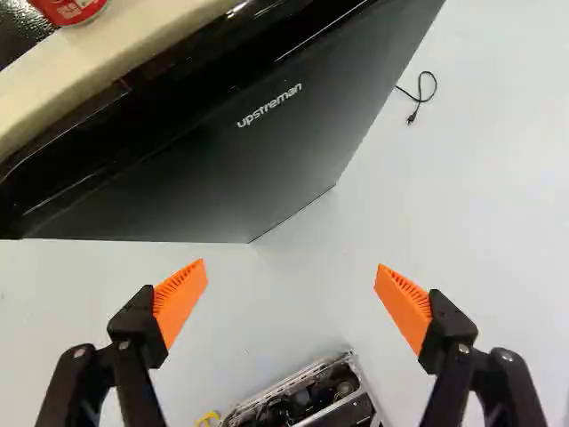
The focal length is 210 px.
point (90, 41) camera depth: 14.3cm
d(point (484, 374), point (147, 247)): 110.1cm
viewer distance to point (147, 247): 92.5cm
